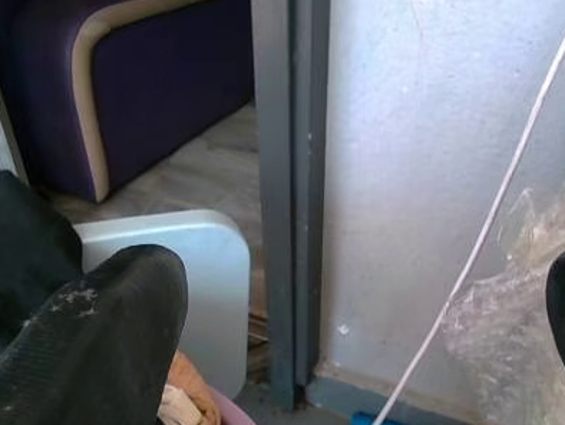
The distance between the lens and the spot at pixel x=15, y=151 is 1.211 meters.
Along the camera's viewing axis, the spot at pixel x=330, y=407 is 0.988 meters out.
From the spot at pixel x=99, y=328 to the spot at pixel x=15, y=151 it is 1.256 meters.
